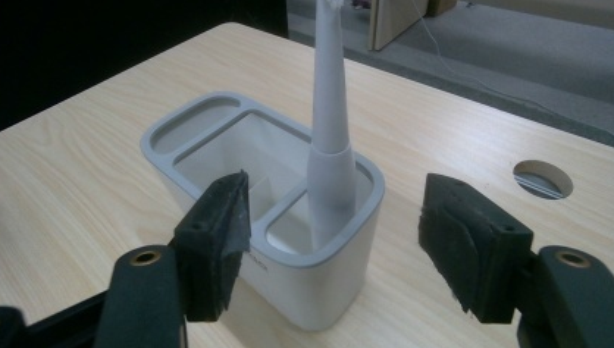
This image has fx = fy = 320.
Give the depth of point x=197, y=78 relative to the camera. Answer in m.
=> 0.461 m
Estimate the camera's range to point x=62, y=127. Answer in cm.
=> 40.5 cm
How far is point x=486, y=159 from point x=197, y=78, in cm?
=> 38.8 cm
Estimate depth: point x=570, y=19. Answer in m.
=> 1.221 m
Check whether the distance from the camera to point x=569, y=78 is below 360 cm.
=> yep
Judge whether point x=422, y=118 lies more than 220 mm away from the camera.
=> yep
